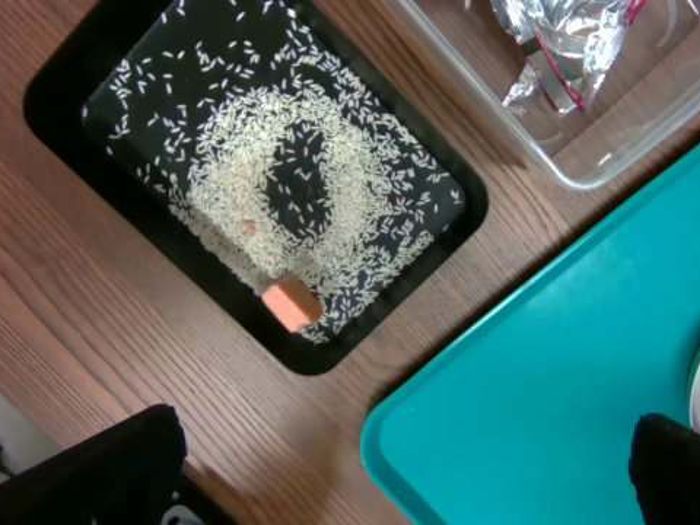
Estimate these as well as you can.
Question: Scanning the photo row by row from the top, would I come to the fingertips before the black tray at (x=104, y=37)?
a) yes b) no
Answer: b) no

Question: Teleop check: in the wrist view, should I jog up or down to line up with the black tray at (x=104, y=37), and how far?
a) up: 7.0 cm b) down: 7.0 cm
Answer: a) up: 7.0 cm

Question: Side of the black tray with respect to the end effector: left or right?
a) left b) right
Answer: a) left

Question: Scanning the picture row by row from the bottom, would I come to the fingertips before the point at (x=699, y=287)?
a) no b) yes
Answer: b) yes

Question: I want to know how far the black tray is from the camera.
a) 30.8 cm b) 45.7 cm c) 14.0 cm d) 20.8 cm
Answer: a) 30.8 cm

